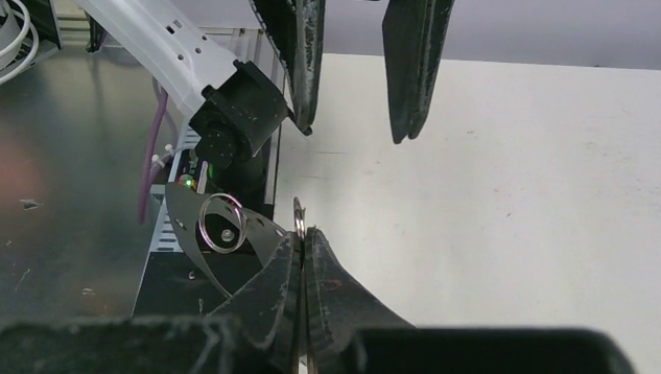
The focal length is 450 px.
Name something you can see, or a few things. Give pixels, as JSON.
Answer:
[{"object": "keyring", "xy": [298, 215]}]

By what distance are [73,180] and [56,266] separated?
0.378ft

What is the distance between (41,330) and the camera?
0.104ft

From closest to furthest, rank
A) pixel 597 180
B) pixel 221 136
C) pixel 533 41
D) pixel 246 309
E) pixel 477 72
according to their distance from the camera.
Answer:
pixel 246 309
pixel 221 136
pixel 597 180
pixel 477 72
pixel 533 41

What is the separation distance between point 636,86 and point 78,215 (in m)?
0.798

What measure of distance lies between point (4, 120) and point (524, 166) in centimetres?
67.3

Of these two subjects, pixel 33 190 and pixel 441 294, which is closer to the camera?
pixel 441 294

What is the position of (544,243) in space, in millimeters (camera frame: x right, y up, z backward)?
(237, -63, -510)

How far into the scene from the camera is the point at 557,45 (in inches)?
29.53

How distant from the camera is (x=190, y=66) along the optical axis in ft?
1.327

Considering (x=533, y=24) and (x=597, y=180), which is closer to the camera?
(x=597, y=180)

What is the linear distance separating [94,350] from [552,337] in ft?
0.108

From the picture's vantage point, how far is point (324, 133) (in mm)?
590

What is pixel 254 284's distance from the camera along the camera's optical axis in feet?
0.314

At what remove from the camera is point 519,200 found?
546 mm

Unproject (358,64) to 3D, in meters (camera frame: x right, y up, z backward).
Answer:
(0.042, 0.186, -0.685)

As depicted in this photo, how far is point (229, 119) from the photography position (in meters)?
0.409

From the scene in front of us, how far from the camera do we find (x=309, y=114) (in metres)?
0.157
